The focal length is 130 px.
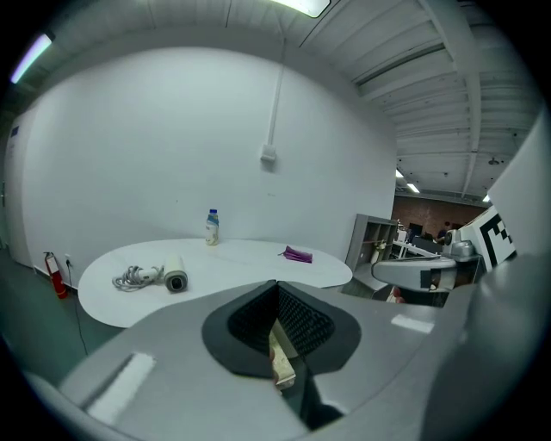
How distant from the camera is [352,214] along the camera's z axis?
122.5cm

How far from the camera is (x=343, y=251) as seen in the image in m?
1.277

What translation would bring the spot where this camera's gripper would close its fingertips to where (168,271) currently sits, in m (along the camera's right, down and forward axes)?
(-0.321, 0.104, 0.192)

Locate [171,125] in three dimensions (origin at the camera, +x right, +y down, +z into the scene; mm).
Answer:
(-635, -574, 569)

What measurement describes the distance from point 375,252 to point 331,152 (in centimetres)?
139.2

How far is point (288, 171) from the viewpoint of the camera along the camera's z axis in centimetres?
90.2

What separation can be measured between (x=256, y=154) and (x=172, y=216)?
0.669 metres

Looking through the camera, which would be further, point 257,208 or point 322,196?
point 322,196

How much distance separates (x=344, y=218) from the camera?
3.908 ft

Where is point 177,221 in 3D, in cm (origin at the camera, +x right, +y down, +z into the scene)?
(-60.5, 2.2, 70.0)

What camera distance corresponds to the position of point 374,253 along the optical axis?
143.7 centimetres

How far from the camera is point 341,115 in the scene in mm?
983

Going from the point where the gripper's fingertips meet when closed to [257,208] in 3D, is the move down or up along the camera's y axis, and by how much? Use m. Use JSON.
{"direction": "up", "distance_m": 0.118}

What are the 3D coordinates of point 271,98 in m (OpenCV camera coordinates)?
(-0.023, -0.875, 0.748)

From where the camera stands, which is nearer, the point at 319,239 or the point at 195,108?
the point at 195,108

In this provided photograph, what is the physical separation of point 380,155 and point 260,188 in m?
1.635

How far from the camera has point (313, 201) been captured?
1.022m

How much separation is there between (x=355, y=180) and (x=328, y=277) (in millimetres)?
1071

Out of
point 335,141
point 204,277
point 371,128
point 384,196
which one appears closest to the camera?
point 204,277

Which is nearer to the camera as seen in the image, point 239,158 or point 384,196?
point 239,158

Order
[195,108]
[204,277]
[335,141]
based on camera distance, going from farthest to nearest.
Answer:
[335,141] → [195,108] → [204,277]

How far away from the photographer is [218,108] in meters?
0.649

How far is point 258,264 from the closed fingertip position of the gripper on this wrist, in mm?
506

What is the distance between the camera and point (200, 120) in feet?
2.062

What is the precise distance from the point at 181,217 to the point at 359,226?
1.549 metres

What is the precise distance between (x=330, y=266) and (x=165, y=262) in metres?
0.730

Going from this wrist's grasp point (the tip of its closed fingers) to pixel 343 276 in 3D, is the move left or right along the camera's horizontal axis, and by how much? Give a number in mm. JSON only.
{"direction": "right", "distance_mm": 319}
